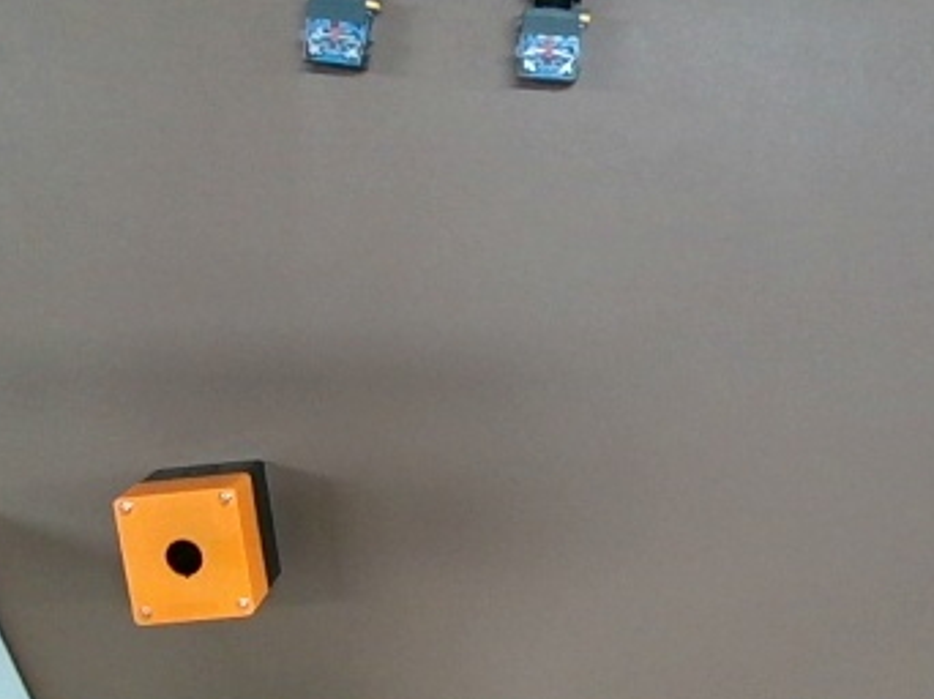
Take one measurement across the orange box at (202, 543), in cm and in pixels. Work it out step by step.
Actual size: about 8.3 cm
Endpoints: (125, 554), (271, 534)
Size in the image = sqrt((271 - 125)^2 + (554 - 534)^2) = 147 px
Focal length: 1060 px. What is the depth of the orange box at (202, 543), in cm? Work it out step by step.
Distance from the camera = focal length * actual size / size in the image = 1060 * 8.3 / 147 = 59.9 cm
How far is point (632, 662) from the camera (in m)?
0.680
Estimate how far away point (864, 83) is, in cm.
61.8
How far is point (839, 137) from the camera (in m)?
0.623
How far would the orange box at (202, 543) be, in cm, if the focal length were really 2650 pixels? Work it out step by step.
Distance from the camera = focal length * actual size / size in the image = 2650 * 8.3 / 147 = 149.6 cm
